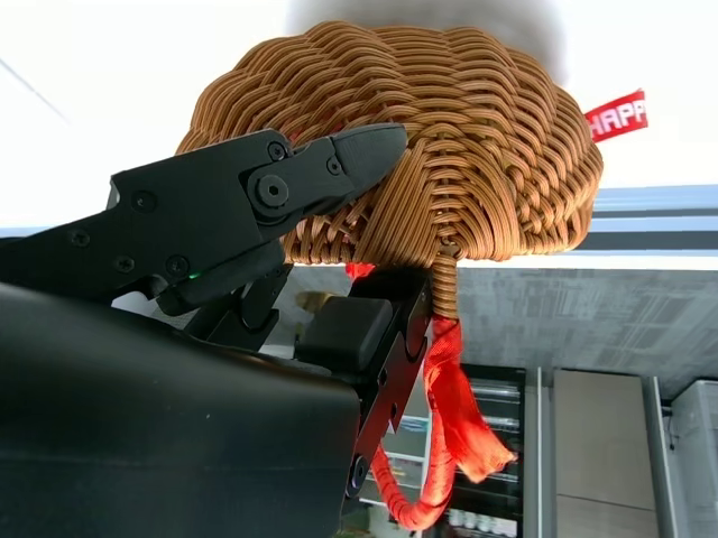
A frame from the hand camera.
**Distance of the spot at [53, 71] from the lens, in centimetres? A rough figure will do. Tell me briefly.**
The distance between the lens and the spot at [53, 71] is 30 centimetres.

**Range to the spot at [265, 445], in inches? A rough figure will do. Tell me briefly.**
From the lens, the spot at [265, 445] is about 3 inches away.

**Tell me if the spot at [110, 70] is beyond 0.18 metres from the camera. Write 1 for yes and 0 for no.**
1

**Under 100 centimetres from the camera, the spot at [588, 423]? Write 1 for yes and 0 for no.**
0

